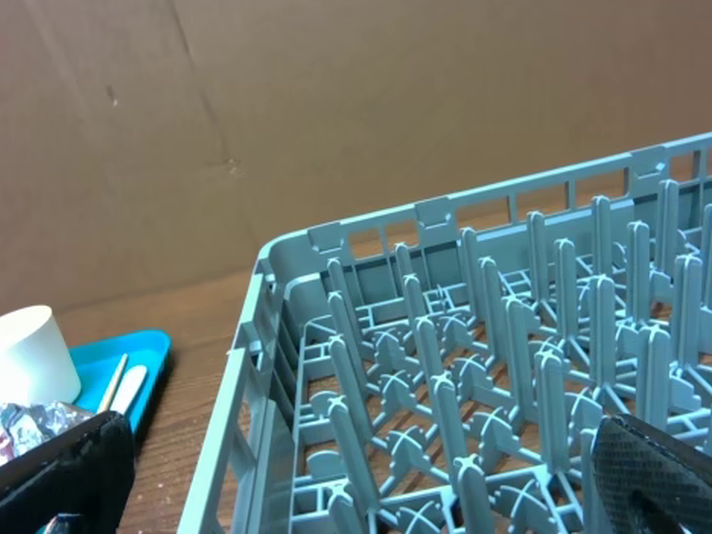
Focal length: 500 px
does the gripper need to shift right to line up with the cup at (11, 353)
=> No.
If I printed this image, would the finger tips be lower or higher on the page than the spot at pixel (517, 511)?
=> The finger tips are higher in the image.
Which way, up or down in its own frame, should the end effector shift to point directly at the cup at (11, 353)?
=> To aim directly at the cup at (11, 353), the end effector must shift, in its own frame, down.
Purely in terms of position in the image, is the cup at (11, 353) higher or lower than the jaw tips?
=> In the image, the cup at (11, 353) appears higher than the jaw tips.
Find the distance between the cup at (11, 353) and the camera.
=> The camera is separated from the cup at (11, 353) by 387 mm.
